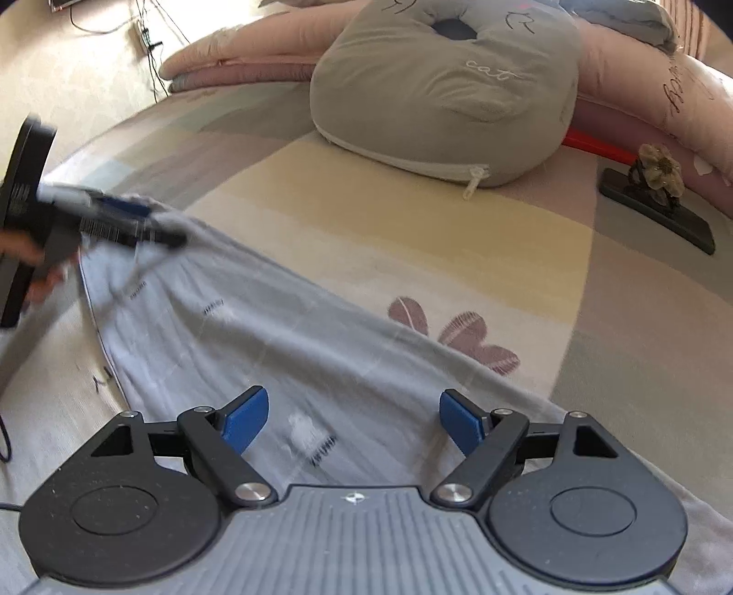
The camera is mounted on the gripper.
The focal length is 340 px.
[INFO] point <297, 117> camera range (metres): 0.44
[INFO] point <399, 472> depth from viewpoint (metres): 0.15
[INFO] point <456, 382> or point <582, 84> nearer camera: point <456, 382>
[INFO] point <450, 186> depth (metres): 0.29
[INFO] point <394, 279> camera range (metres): 0.22
